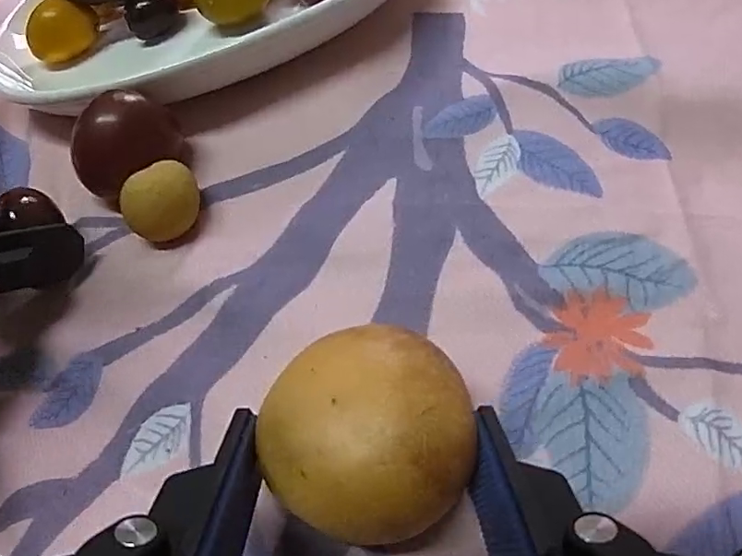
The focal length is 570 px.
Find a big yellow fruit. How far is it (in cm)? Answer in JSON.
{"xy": [367, 436], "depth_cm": 9.8}
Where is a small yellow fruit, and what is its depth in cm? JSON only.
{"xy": [157, 199], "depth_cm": 16.7}
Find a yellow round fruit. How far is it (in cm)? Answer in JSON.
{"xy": [60, 29], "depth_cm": 24.2}
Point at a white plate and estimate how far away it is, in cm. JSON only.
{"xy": [203, 58], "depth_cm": 18.3}
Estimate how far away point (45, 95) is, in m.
0.19
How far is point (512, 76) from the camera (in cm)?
19.7
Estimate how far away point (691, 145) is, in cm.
16.4
